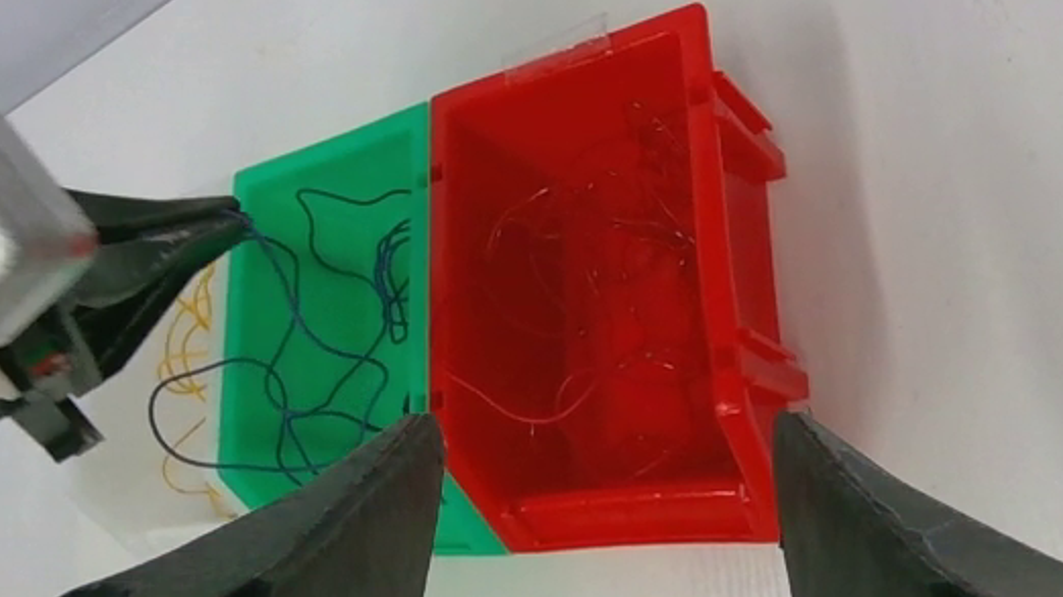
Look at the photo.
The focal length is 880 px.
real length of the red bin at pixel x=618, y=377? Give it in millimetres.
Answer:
Around 180 millimetres.
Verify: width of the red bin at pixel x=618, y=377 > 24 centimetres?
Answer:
Nope.
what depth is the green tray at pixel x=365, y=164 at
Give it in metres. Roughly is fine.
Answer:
Around 0.38 metres.
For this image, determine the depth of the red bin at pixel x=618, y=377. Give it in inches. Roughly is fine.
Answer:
Around 15 inches.
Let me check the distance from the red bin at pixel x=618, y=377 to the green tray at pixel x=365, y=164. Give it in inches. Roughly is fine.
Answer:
Around 6 inches.
